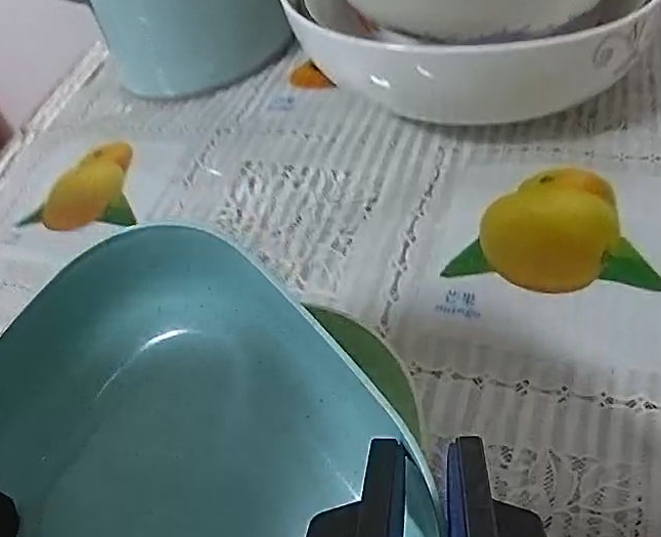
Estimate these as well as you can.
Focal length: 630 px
From the camera's viewpoint, the closer of point (431, 287) and point (216, 280) is point (216, 280).
Point (37, 151) has a depth from the camera of 14.7 inches.
The distance from the camera to point (8, 400) is 6.6 inches.
In camera coordinates, point (273, 377) has a depth of 6.0 inches.
Point (254, 348) has a depth from the camera of 6.2 inches.
